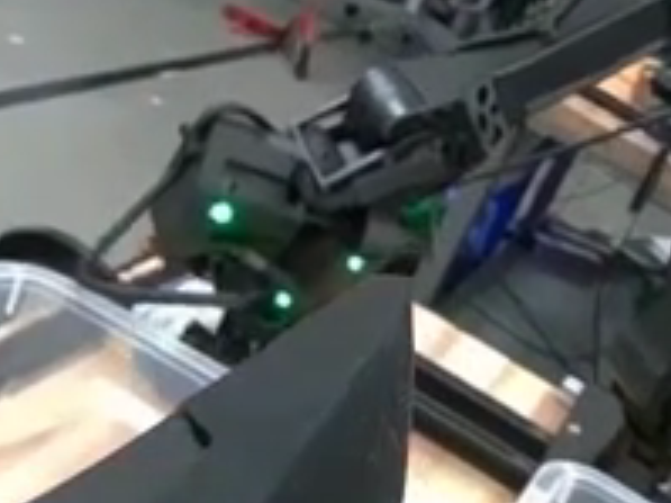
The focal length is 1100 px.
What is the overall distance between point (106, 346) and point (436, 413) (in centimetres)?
36.4

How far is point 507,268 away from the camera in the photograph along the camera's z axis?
9.181 ft

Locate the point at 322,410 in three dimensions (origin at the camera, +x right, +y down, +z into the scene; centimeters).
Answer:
(-0.1, 1.1, 7.8)

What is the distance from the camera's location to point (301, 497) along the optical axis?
72mm

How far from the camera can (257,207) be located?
593 mm

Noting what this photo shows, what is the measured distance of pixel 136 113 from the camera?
3.288 metres

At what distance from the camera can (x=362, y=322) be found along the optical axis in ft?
0.314

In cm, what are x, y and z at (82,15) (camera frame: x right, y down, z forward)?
(-83.4, -80.0, 378.8)

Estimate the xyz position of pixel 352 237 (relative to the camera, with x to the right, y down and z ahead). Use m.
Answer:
(0.011, -0.009, 0.629)

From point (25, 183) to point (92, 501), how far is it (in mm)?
2727

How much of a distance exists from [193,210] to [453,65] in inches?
6.45

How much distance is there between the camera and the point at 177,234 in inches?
24.53

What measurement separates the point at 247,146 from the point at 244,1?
4183 mm

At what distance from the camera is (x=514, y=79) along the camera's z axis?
600mm

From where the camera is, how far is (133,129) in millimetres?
3186

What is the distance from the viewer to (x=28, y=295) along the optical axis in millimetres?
539
